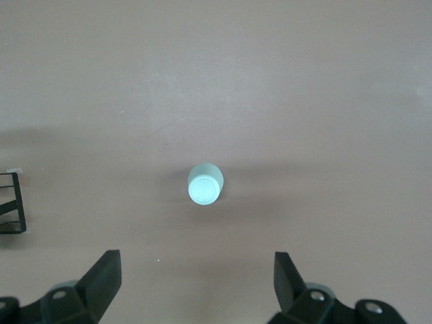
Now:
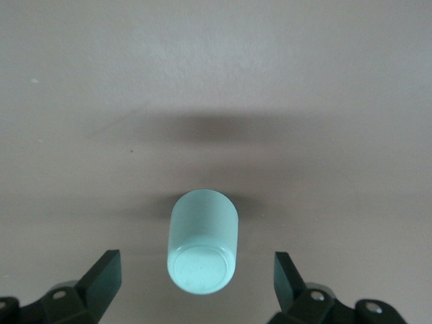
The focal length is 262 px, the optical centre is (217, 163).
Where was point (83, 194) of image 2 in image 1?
[142, 168]
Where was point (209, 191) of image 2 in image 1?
[207, 163]
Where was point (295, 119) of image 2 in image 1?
[248, 124]
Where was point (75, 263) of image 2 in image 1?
[136, 209]
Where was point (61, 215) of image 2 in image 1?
[130, 180]
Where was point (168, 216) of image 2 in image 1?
[186, 178]
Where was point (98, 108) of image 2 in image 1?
[152, 123]
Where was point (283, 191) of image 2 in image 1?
[246, 162]
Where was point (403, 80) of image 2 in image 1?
[299, 102]
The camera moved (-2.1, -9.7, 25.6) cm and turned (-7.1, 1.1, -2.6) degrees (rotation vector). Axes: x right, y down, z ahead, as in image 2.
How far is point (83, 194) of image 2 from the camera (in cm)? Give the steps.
Same point in image 1: (142, 168)
Lens distortion: small
Without the rotation = (142, 168) rotated by (7.1, -1.1, 2.6) degrees = (137, 132)
Disparity in y = 132 - 194 = -62 px
Pixels from centre = 132 - 163 = -31 px
Depth = (focal length * move down - pixels from centre * move ahead) / disparity = (262 * (-9.7) - (-31) * 25.6) / (-62) = (-2541.4 - (-793.6)) / (-62) = -1747.8 / (-62) = 28.2 cm
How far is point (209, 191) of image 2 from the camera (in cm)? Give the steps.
Same point in image 1: (207, 163)
Lens distortion: small
Without the rotation = (207, 163) rotated by (7.1, -1.1, 2.6) degrees = (203, 130)
Disparity in y = 130 - 191 = -61 px
Pixels from centre = 130 - 163 = -33 px
Depth = (focal length * move down - pixels from centre * move ahead) / disparity = (262 * (-9.7) - (-33) * 25.6) / (-61) = (-2541.4 - (-844.8)) / (-61) = -1696.6 / (-61) = 27.8 cm
